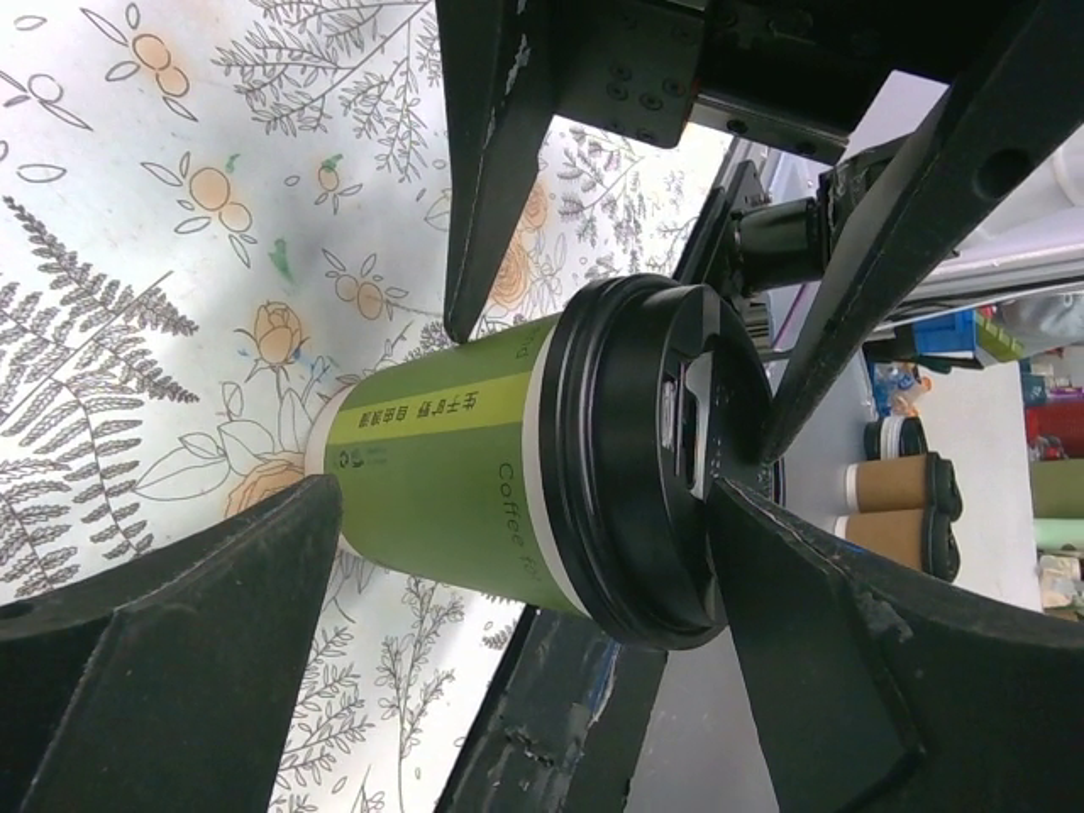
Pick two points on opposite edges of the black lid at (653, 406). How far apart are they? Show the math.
True size ≈ 8.1 cm
Endpoints: (649, 275), (663, 647)
Size in pixels = √((663 − 649)² + (647 − 275)²) = 372 px
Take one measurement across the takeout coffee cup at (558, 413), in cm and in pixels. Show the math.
True size ≈ 7.5 cm
Endpoints: (500, 595), (600, 284)
Size in pixels = √((600 − 500)² + (595 − 284)²) = 327 px
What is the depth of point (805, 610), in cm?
9.7
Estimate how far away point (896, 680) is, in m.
0.073
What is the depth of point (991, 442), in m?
2.472
